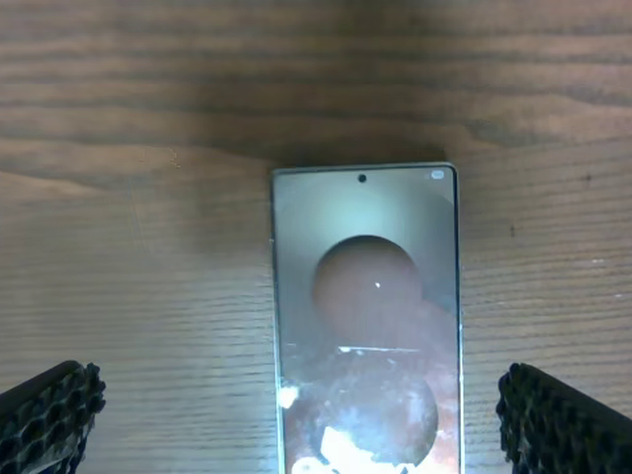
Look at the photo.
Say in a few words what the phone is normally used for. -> Making calls and sending messages
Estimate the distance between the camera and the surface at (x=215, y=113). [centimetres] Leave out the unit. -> 18.5
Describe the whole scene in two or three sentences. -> A smartphone with a dark, reflective screen lies on a brown wooden surface with visible grain. Bright light and round shapes are reflected in its glass. Two black, textured gripper fingers reach in from the lower left and lower right corners.
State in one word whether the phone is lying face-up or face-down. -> Face-up
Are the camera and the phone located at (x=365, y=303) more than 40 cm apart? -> No.
